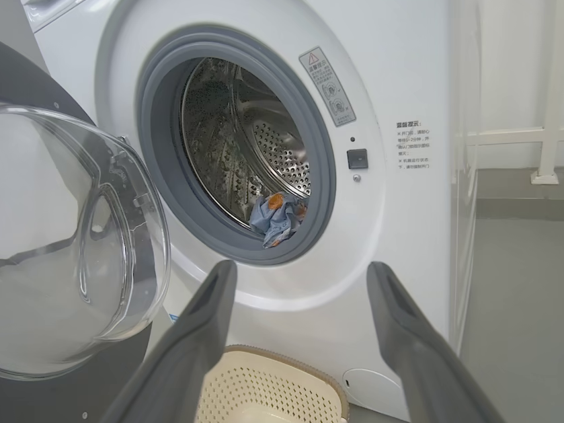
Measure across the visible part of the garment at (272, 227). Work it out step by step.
Real span ≈ 10.0 cm
Edges: (265, 248), (285, 193)
Span in the image = √((285 - 265)² + (248 - 193)²) = 59 px
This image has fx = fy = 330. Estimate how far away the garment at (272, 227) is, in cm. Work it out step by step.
Depth = focal length · real span / span in the image = 330 · 10.0 / 59 = 55.9 cm
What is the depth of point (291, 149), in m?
0.833
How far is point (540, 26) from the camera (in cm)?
92.3
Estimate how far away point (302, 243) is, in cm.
46.9
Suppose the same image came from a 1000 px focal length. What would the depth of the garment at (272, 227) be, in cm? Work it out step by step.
Depth = focal length · real span / span in the image = 1000 · 10.0 / 59 = 169.5 cm
